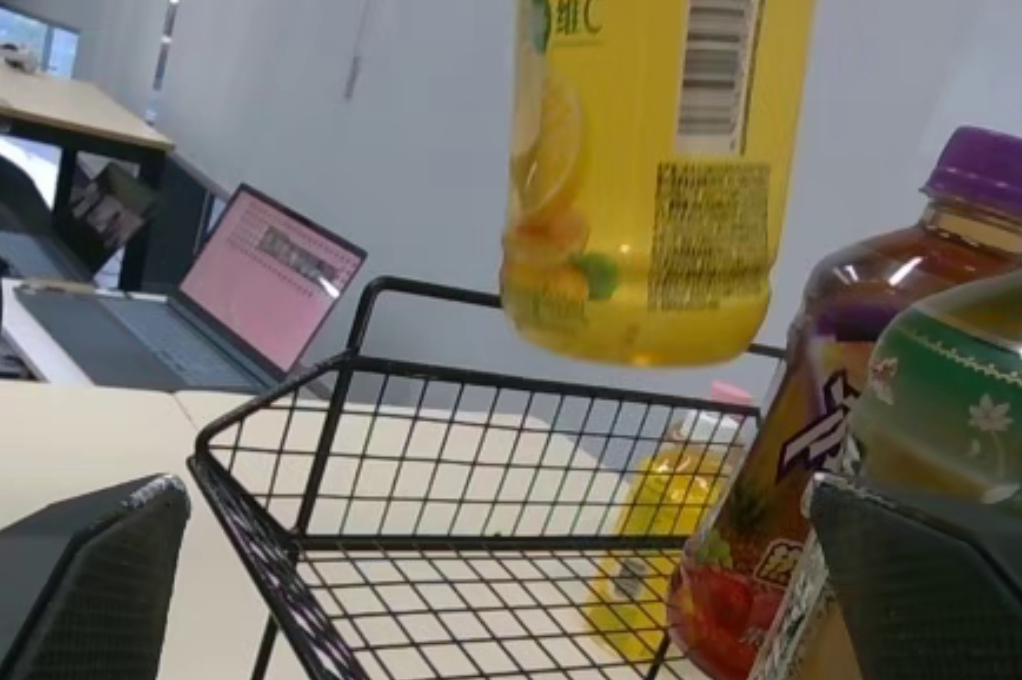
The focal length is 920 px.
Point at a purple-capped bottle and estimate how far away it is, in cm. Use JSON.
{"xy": [997, 184], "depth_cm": 20.5}
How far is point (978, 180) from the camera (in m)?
0.207
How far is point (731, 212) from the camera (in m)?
0.176
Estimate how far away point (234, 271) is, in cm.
122.1
